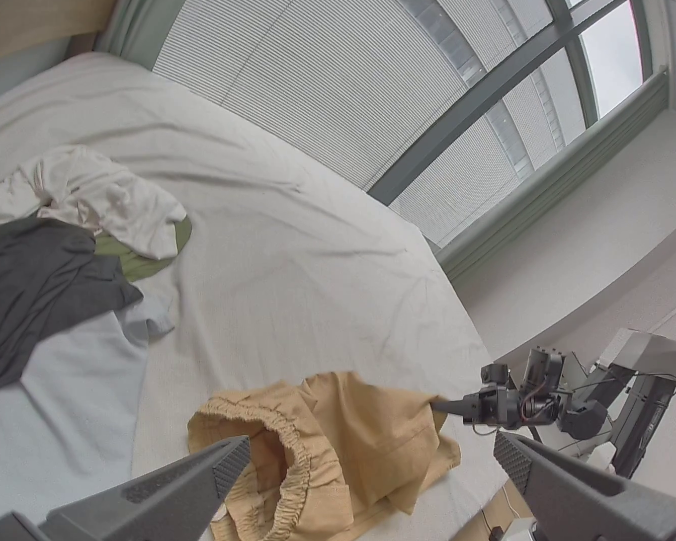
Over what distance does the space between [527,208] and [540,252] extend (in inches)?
14.32

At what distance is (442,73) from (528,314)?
1.715m

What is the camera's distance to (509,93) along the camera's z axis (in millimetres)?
1167

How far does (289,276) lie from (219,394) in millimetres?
308

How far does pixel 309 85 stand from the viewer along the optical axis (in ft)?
3.637

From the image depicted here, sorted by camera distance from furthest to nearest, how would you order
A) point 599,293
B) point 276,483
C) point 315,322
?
point 599,293 → point 315,322 → point 276,483

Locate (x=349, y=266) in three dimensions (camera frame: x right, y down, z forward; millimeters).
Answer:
(33, -12, 734)

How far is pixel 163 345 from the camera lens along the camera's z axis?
29.6cm

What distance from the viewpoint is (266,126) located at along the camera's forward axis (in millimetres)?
1189

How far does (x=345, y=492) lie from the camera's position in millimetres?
210

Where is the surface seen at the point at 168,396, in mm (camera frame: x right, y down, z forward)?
(-205, 140, 258)

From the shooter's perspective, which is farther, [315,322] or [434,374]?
[434,374]

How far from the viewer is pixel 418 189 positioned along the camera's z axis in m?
1.578

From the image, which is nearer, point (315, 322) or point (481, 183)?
point (315, 322)

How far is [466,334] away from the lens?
40.52 inches

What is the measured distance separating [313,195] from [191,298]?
2.079 ft

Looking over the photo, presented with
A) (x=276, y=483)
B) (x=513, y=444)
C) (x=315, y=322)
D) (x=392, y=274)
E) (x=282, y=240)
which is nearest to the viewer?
(x=513, y=444)

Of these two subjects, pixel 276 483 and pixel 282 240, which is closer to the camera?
pixel 276 483

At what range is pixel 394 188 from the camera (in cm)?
150.6

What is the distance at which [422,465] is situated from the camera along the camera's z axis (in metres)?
0.265

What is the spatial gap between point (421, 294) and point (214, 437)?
0.856 meters

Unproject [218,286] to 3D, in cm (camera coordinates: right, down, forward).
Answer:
(-19.6, 2.2, 41.3)

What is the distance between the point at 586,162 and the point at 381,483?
236.9 centimetres
